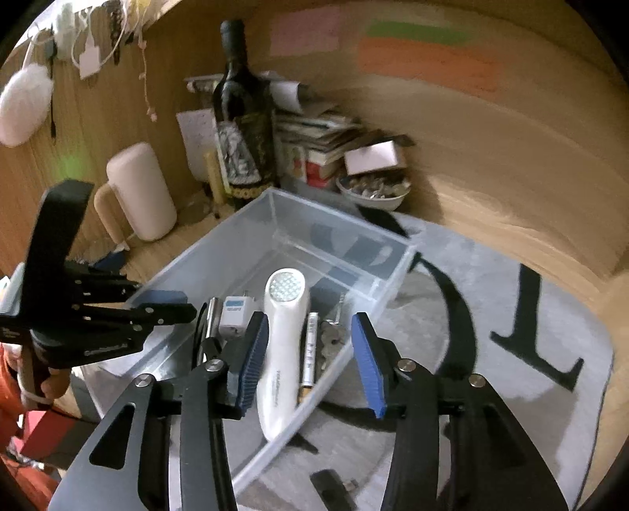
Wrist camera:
Input: Tell me the distance from the viewpoint to the spot at pixel 493,385. A rough figure will do. Use a full sentence.
Output: The spot at pixel 493,385 is at a depth of 0.16 metres.
Input: Could you estimate how far the spot at pixel 171,239 is from the camera? A rough figure will do. Answer in a sentence.
Output: The camera's distance to the spot at pixel 171,239 comes out to 0.35 metres.
Input: which one closer to camera, the spot at pixel 311,133 or the spot at pixel 472,308? Use a full sentence.
Output: Depth-wise, of the spot at pixel 311,133 and the spot at pixel 472,308, the nearer is the spot at pixel 472,308.
Input: Which of the spot at pixel 507,330 and the spot at pixel 417,201 is at the front, depth-wise? Use a full sentence.
Output: For the spot at pixel 507,330 versus the spot at pixel 417,201, closer to the camera is the spot at pixel 507,330.
Input: What's the camera depth reading for the spot at pixel 339,192? A rough figure will do. Use a full sentence.
Output: Seen from the camera, the spot at pixel 339,192 lies at a depth of 0.34 metres.
Input: Please give distance of the spot at pixel 493,385 from the spot at pixel 339,192. A rough figure will do. Use a full sentence.
Output: Between the spot at pixel 493,385 and the spot at pixel 339,192, the distance is 0.32 metres.
Input: how far between the spot at pixel 311,133 and the spot at pixel 171,239
A rough figure will do. Use a full sentence.
Output: The spot at pixel 171,239 lies at a distance from the spot at pixel 311,133 of about 0.27 metres.
Input: Straight-line distance, the spot at pixel 507,330 to the spot at pixel 417,201? A rough figure will do. Use a full sentence.
Output: In the real scene, the spot at pixel 507,330 and the spot at pixel 417,201 are separated by 0.25 metres, point to point.
